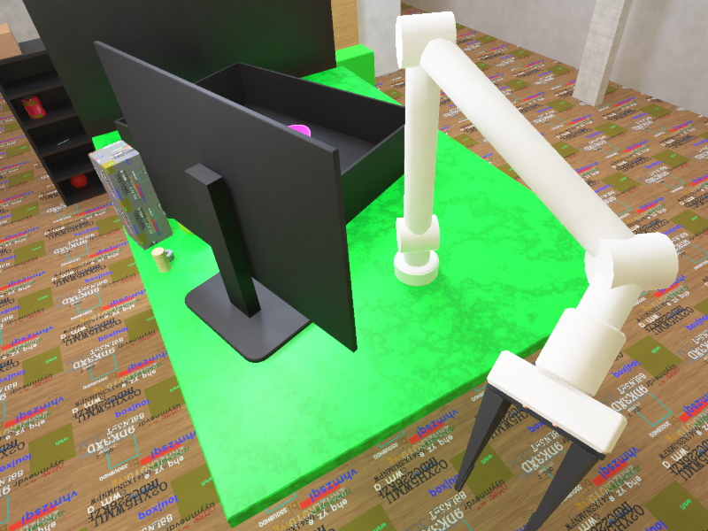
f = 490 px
the box at pixel (132, 193) depth from viewpoint: 91.7cm.
the cylinder at pixel (161, 259) distance from lens: 92.1cm.
distant one of the monitor at pixel (243, 207), the spot at (127, 161): The spot at (127, 161).
depth at the spot at (254, 332): 81.0cm.
farther object (the spot at (71, 506) | the spot at (577, 353)): The spot at (71, 506).
point-to-point distance the monitor at pixel (243, 207)–the box at pixel (132, 193): 36.7cm.
distance camera to the spot at (551, 378): 51.1cm.
farther from lens, the spot at (434, 268) or the spot at (392, 148): The spot at (392, 148).
